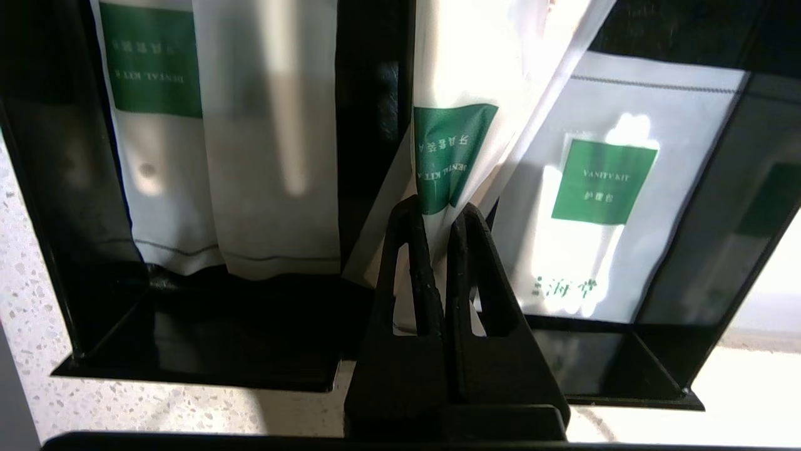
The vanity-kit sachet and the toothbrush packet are 6 cm apart.
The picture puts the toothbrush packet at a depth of 12 cm.
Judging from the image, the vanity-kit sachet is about 10 cm long.
